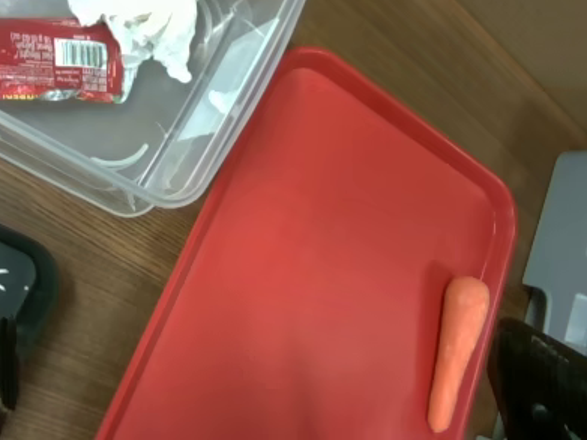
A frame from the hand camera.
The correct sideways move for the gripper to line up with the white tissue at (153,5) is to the left.
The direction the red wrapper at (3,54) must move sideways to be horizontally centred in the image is right.
